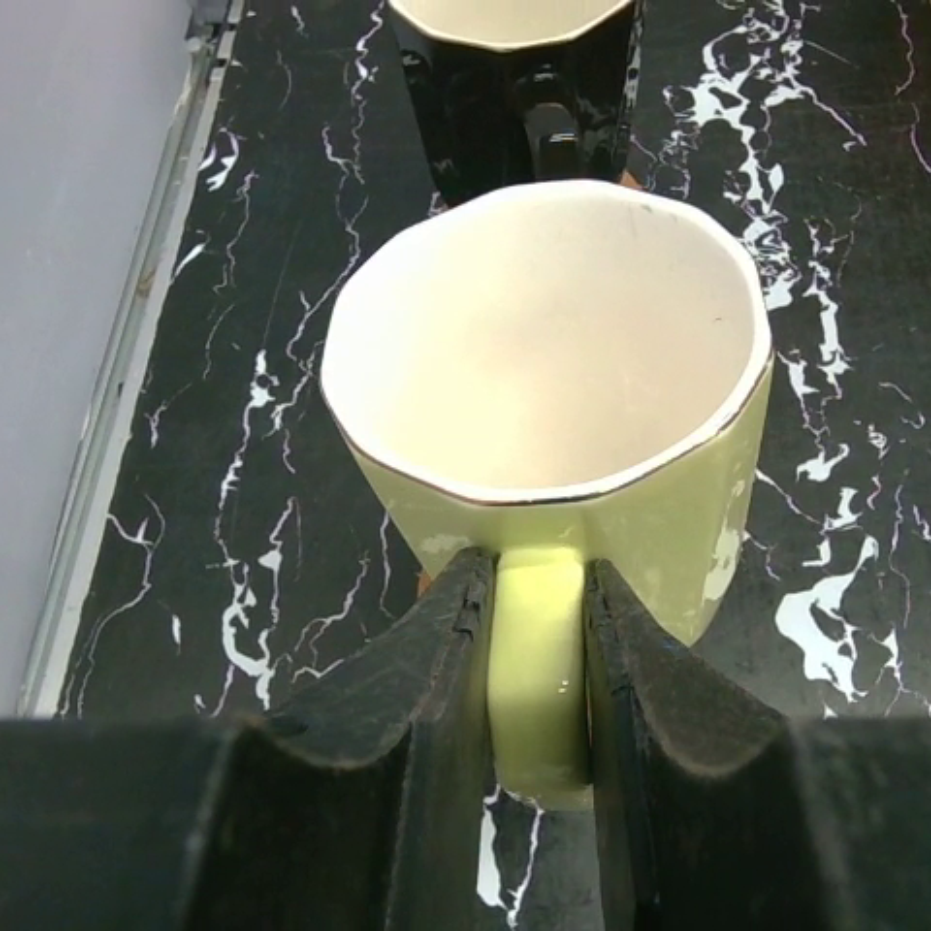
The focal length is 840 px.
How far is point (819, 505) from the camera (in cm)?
30.2
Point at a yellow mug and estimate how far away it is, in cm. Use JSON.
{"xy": [549, 371], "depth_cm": 18.3}
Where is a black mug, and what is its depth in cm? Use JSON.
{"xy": [520, 80], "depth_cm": 25.0}
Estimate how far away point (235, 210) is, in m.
0.38
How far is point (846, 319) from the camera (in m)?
0.34
